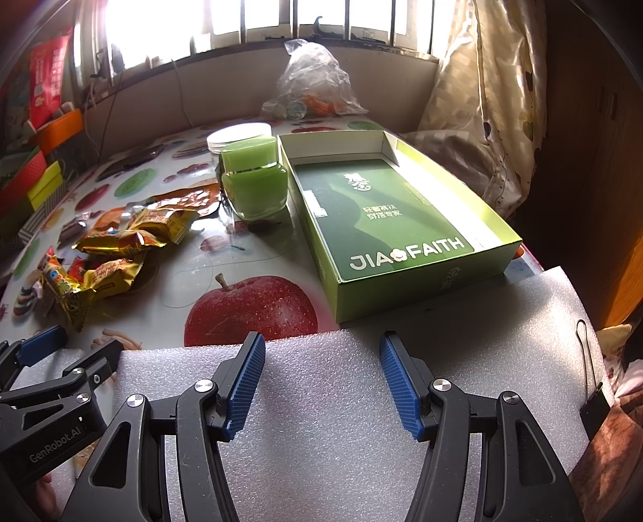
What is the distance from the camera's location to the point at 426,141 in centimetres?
55.2

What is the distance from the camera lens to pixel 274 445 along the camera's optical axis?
0.09 m

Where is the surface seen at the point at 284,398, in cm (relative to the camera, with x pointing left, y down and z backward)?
(1.7, 5.9, -10.6)

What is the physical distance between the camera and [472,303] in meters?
0.14

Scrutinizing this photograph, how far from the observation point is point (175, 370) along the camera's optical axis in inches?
4.40

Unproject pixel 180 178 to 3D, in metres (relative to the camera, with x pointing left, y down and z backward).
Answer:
(0.191, -0.130, -0.282)

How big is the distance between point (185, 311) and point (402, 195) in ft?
0.71

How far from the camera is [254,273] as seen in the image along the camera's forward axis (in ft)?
0.54

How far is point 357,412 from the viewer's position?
0.10m

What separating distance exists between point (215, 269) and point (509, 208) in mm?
636

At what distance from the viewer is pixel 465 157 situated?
508 millimetres

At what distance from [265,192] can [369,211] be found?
9.0 cm

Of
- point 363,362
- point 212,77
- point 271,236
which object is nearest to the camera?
point 363,362

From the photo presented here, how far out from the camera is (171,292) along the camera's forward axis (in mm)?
154

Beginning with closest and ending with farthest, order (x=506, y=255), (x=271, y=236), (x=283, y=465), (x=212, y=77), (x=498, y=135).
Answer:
(x=283, y=465), (x=506, y=255), (x=271, y=236), (x=498, y=135), (x=212, y=77)

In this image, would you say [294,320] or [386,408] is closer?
[386,408]

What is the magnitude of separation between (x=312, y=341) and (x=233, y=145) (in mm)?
164

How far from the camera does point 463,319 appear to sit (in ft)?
0.44

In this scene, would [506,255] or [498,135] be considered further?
[498,135]

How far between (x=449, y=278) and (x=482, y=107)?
578mm

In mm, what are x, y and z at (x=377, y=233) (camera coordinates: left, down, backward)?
(-45, -32, -190)

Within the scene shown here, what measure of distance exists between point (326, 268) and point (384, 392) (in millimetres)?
72

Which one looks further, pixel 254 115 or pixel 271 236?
pixel 254 115
